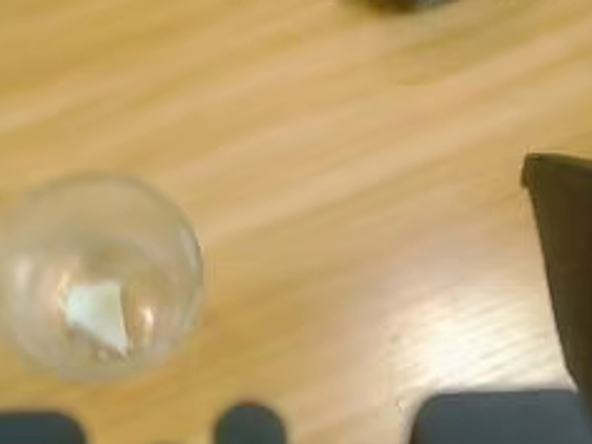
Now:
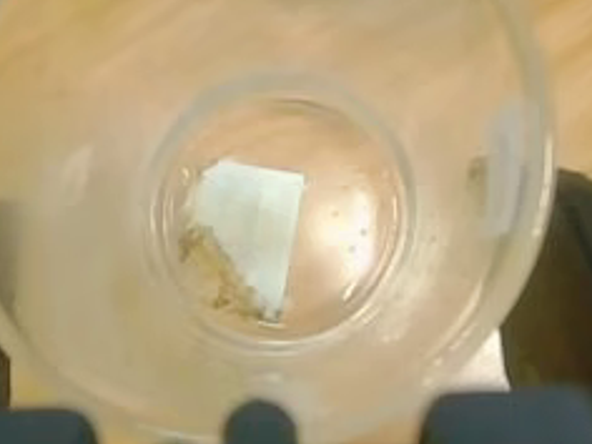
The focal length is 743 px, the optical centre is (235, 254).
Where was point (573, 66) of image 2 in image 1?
[554, 73]
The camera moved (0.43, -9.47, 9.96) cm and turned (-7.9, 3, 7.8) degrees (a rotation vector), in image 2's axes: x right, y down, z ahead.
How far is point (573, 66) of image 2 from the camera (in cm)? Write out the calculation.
Match in image 1: (554, 73)
Lens distortion: small
Without the rotation = (554, 73) rotated by (7.9, -3, -7.8) degrees = (488, -76)
Parallax in y = -76 - 66 = -142 px
Pixels from centre = -76 - 254 = -330 px
Depth = (focal length · move down - pixels from centre · move ahead) / parallax = (743 · (-9.47) - (-330) · 9.96) / (-142) = (-7036.21 - (-3286.8)) / (-142) = -3749.41 / (-142) = 26.4 cm
